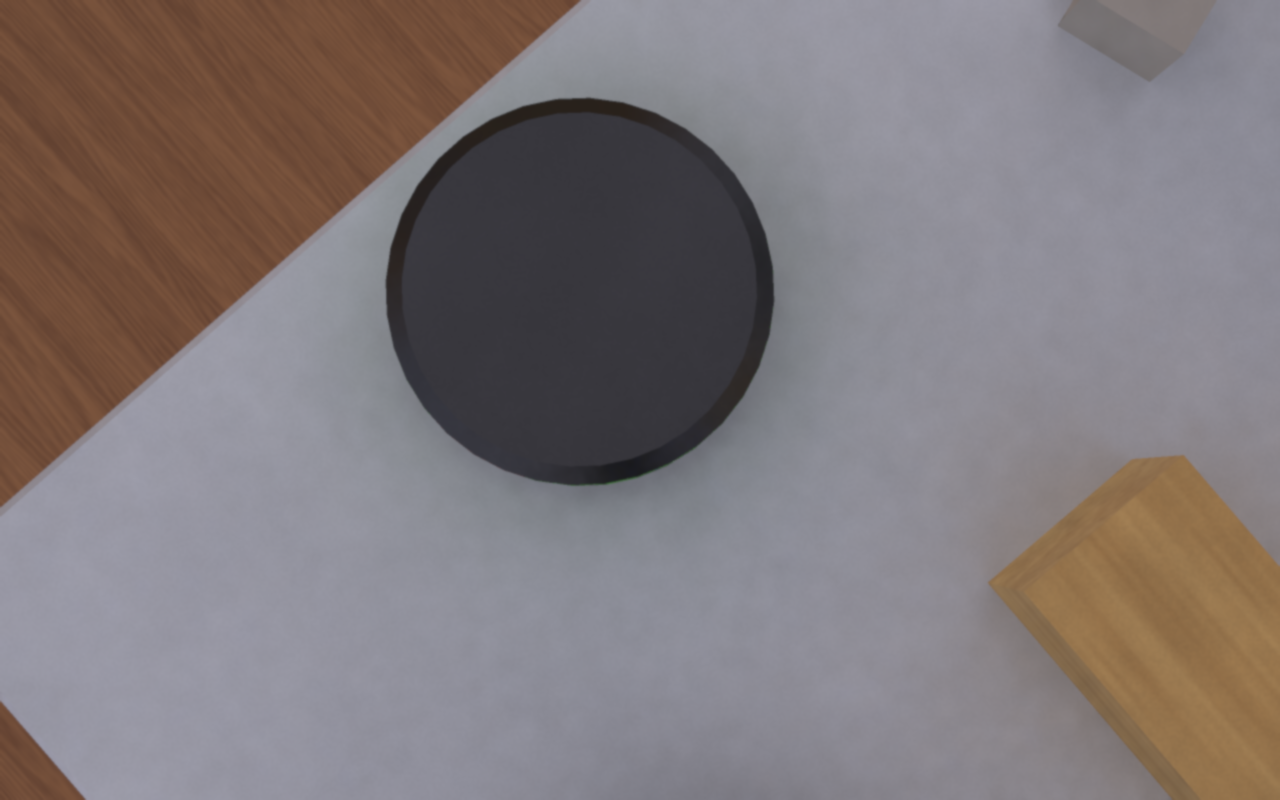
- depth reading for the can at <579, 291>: 0.462 m
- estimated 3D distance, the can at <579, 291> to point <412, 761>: 0.118 m
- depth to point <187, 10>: 1.313 m
